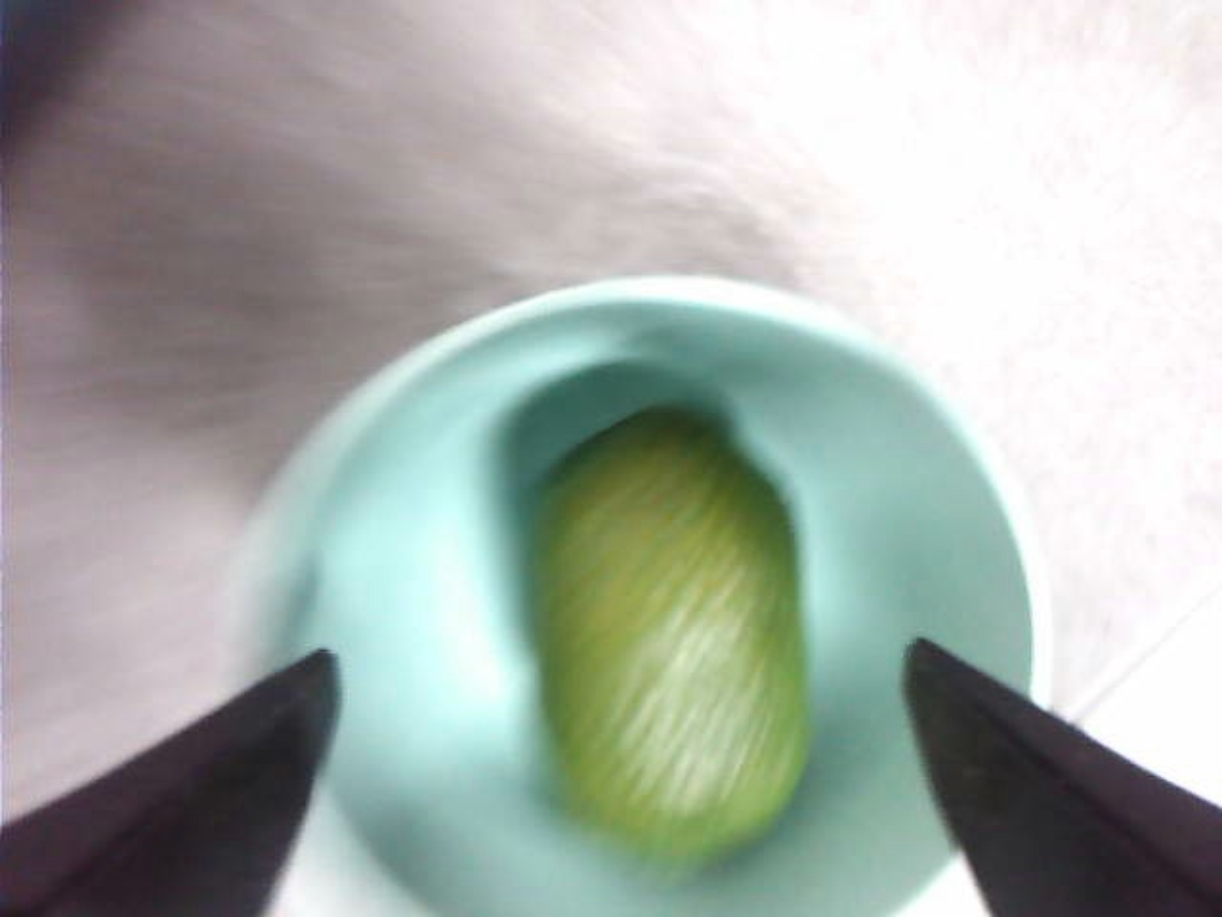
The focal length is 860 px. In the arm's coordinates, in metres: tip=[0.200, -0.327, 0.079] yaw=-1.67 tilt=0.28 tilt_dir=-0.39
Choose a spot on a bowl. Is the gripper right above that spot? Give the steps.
Bowl: pixel (442, 556)
Going straight down, the gripper lands at: (624, 639)
Error right in the picture ~ -0.033 m
Error up in the picture ~ 0.008 m
Picture right, in the arm's axes = (cos(yaw), sin(yaw)) = (cos(-1.67), sin(-1.67)) = (-0.099, -0.995)
Picture up, in the arm's axes = (-sin(yaw), cos(yaw)) = (0.995, -0.099)
Move = error right * picture right + error up * picture up = -0.033 * (-0.099, -0.995) + 0.008 * (0.995, -0.099) = (0.011, 0.032) m
New position = tip + move = (0.200, -0.327) + (0.011, 0.032) = (0.211, -0.295) m
Length of the move = sqrt(0.011**2 + 0.032**2) = 0.034 m
Lined up (within 0.02 m)? 0.034 >= 0.02, so no
